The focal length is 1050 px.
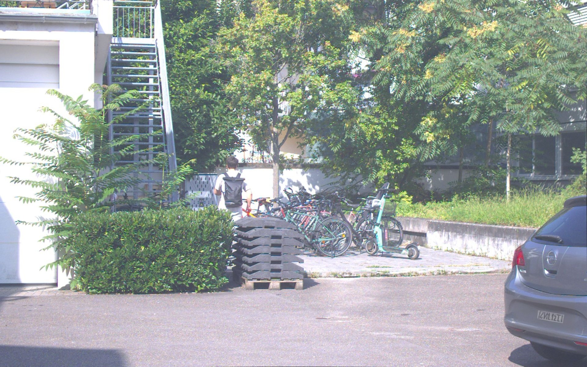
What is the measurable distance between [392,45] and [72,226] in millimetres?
10589

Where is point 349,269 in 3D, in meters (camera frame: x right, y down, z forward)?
(0.92, 1.41, 16.55)

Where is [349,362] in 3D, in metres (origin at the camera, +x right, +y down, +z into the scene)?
(0.49, 1.52, 8.80)

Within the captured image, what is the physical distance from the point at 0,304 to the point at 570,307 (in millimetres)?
7106

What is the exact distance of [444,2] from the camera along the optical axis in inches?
865

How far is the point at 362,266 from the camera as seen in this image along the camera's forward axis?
1707 centimetres

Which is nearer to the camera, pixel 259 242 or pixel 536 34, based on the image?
pixel 259 242

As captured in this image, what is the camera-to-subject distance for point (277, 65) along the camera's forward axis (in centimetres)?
2327

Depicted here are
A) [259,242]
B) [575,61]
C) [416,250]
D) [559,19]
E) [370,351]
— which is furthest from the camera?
[559,19]

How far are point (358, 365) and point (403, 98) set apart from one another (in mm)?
14619

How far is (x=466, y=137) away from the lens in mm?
24290

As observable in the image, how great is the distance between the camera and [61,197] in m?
15.2

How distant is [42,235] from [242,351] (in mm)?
7606

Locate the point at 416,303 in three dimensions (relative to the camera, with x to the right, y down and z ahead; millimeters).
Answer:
(1558, 1540, 13099)

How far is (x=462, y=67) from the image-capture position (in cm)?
2068

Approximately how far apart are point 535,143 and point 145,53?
9978mm

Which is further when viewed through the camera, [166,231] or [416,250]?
[416,250]

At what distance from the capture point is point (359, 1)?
2378cm

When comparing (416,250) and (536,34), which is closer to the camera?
(416,250)

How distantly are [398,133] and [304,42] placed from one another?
115 inches

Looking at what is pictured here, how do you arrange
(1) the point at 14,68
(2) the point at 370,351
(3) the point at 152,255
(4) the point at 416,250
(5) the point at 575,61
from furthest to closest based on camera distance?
(5) the point at 575,61 → (4) the point at 416,250 → (1) the point at 14,68 → (3) the point at 152,255 → (2) the point at 370,351

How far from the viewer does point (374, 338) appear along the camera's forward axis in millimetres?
10367

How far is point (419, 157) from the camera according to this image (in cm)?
2330
